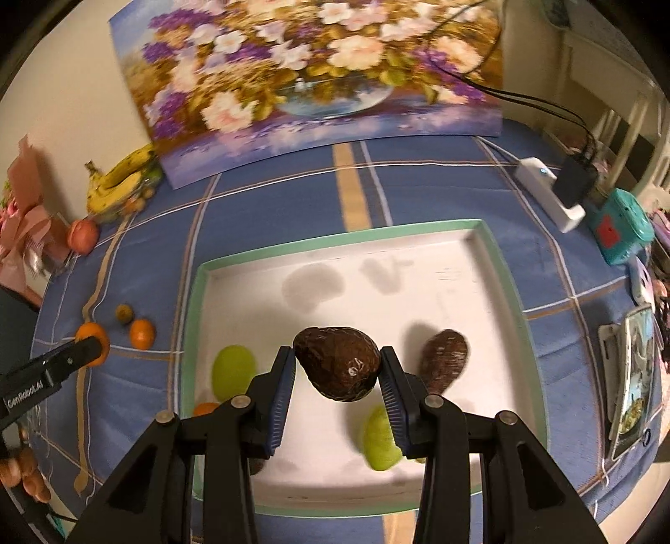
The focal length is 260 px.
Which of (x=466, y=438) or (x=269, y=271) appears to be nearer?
(x=466, y=438)

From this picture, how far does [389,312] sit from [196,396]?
0.19m

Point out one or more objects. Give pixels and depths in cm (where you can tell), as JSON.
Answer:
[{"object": "tray", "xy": [498, 260], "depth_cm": 20.0}, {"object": "dark brown avocado", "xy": [338, 362], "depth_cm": 10.4}, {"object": "small orange", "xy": [205, 408]}, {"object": "phone", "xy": [632, 377]}, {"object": "power strip", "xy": [549, 195]}, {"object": "green fruit", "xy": [233, 371], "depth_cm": 18.1}]

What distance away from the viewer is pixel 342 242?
24.0 cm

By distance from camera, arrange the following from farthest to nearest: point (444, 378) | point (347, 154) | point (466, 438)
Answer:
point (347, 154)
point (444, 378)
point (466, 438)

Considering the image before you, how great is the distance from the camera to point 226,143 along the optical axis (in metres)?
0.33

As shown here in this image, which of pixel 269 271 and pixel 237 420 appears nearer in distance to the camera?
pixel 237 420

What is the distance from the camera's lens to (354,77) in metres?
0.27

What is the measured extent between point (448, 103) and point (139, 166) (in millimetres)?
538

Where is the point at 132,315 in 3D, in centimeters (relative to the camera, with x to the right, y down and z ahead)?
(-26.8, 3.7, 26.3)

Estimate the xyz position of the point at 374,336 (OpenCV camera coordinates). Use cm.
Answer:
(3.5, 4.2, 21.3)

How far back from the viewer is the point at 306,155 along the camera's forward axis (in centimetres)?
34.8

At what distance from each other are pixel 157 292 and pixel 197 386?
15.0 centimetres

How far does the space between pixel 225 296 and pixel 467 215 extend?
28.0 cm

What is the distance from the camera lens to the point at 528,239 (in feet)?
0.75

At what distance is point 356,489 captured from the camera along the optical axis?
0.16m

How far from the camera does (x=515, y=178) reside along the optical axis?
0.28 meters

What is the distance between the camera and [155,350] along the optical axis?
0.24 m
